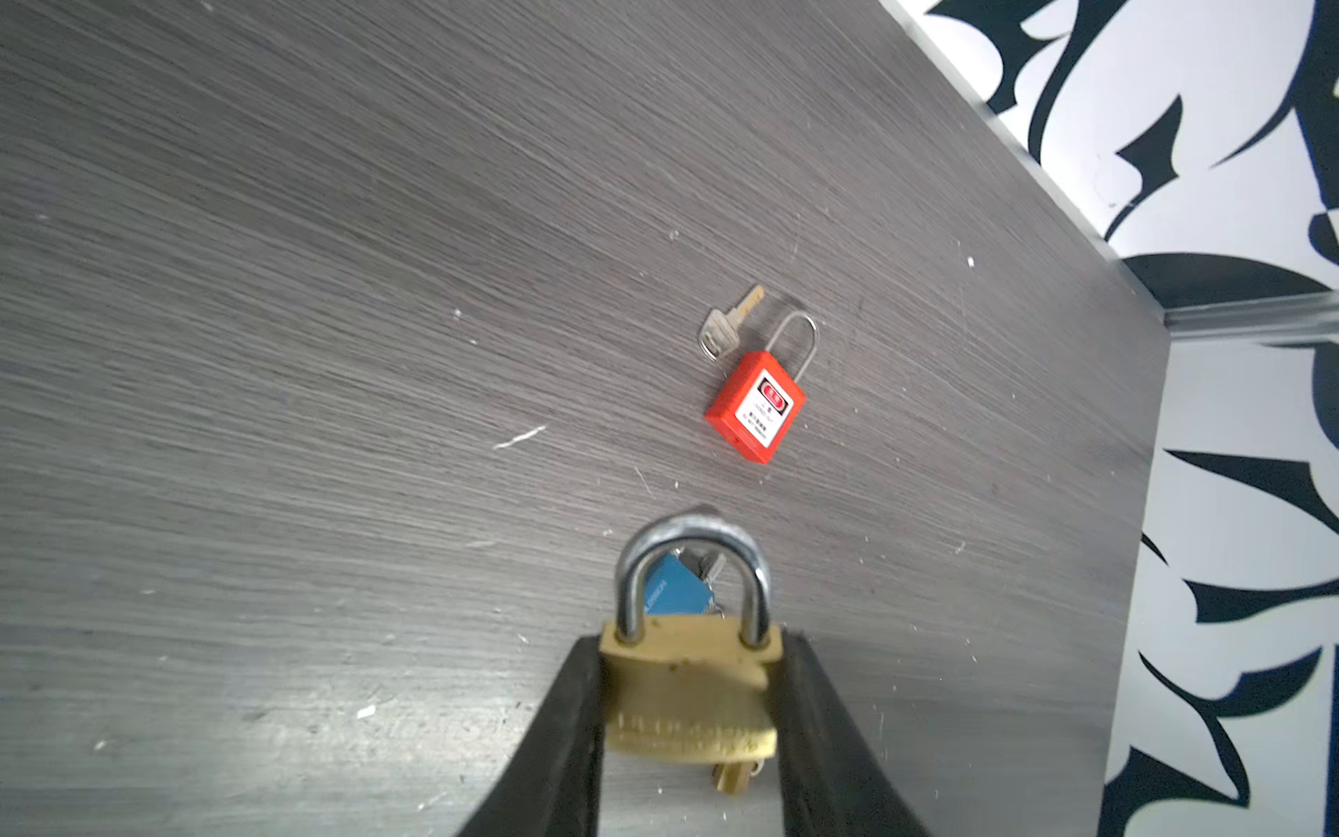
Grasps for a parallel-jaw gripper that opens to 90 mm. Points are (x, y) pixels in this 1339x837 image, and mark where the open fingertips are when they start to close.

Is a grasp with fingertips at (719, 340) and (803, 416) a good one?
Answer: Yes

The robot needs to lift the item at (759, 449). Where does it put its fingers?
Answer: [[703, 355], [794, 442]]

